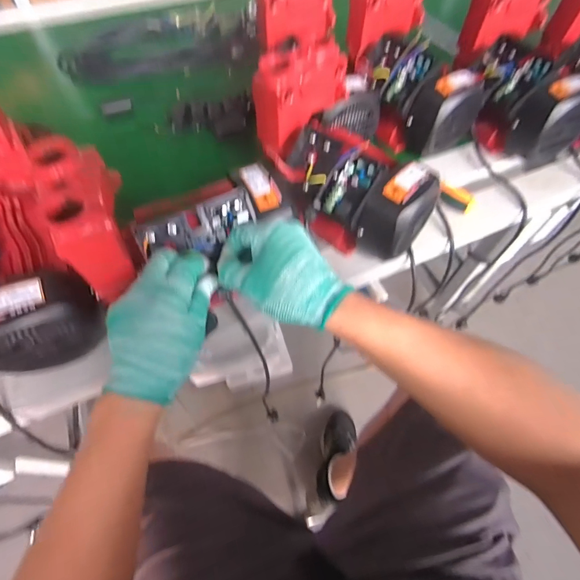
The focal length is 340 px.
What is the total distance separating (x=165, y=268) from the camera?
0.32m

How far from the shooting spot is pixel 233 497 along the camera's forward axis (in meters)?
0.56

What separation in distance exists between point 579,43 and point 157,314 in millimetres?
819

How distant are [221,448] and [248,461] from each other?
87 mm

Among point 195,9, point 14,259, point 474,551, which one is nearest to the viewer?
point 14,259

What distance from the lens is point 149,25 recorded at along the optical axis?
835 mm

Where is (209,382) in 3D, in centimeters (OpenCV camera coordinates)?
(-25.5, 29.4, 107.5)

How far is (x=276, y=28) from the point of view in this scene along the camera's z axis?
0.54 metres

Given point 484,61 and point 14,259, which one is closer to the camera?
point 14,259

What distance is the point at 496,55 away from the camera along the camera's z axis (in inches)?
22.63

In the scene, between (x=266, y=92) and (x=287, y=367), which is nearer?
(x=266, y=92)

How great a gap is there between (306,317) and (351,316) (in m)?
0.04

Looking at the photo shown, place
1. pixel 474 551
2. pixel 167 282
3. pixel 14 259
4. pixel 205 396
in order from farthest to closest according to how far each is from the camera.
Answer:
pixel 205 396 > pixel 474 551 > pixel 14 259 > pixel 167 282

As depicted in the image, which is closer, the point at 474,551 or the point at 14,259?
the point at 14,259

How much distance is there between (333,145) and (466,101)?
285 mm

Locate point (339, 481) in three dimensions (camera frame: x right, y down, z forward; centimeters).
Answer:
(12.4, 48.0, 84.7)

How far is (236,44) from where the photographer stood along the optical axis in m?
0.80

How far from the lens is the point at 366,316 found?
0.938 feet

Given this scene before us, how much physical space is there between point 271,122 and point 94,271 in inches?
10.46

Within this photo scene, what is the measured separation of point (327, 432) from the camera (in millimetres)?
1011

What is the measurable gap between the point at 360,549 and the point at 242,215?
16.87 inches

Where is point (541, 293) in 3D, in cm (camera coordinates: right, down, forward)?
(96.6, 1.2, 129.7)

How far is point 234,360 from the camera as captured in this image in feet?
3.53
